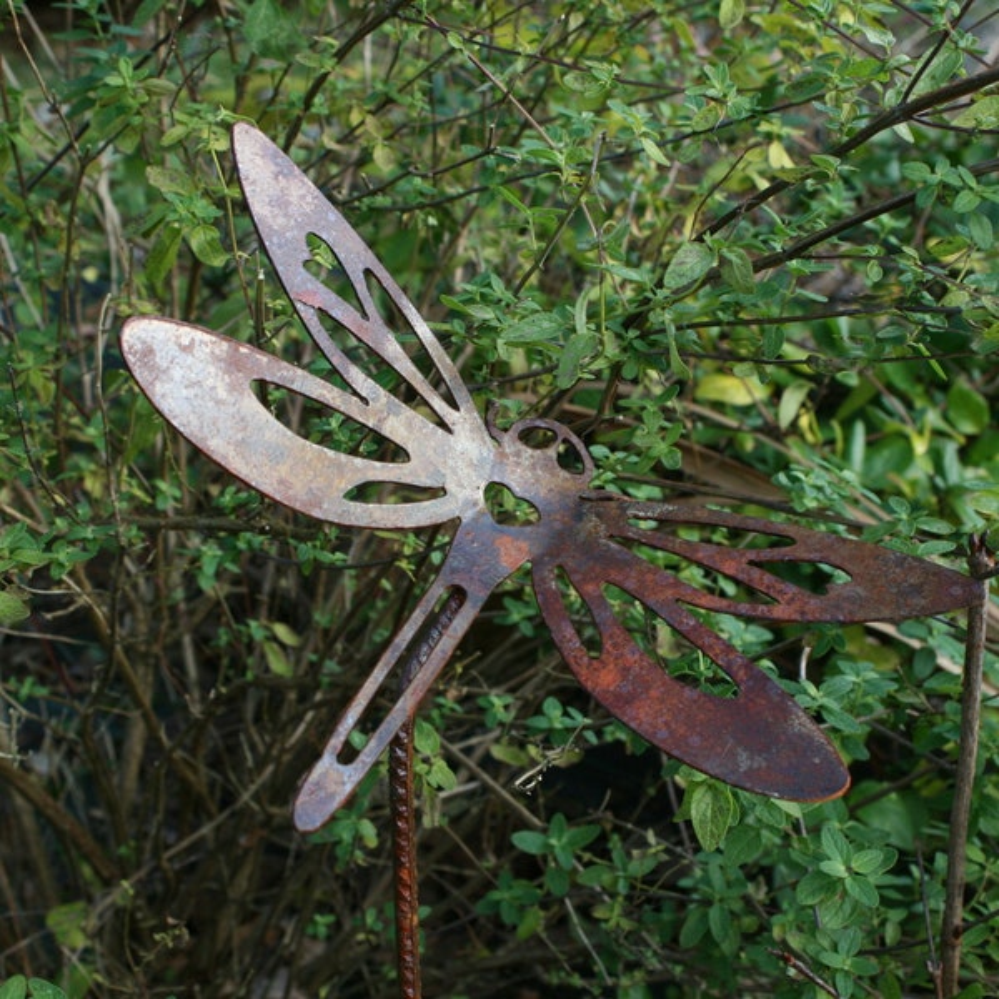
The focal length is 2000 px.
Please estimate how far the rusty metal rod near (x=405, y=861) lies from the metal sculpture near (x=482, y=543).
About 5.7 inches.
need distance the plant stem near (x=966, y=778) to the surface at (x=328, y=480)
They're about 14.5 inches apart.
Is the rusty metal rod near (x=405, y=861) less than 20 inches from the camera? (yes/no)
no
